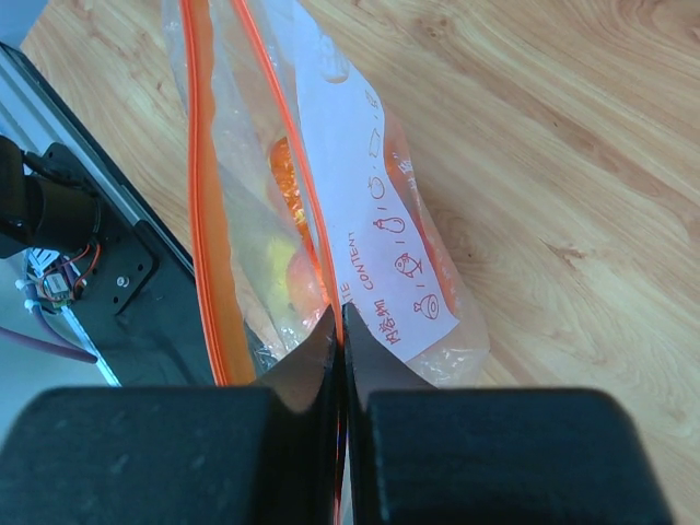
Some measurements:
- estimated depth of the spot at <150, 508> (inches): 1
- depth at the spot at <49, 299> (inches): 17
- the spot at <108, 18> range from camera (inches): 18
- larger camera distance the spot at <225, 405> or the spot at <28, 387>: spot at <28, 387>
- the spot at <150, 508> distance from the spot at <108, 18> (inches): 22
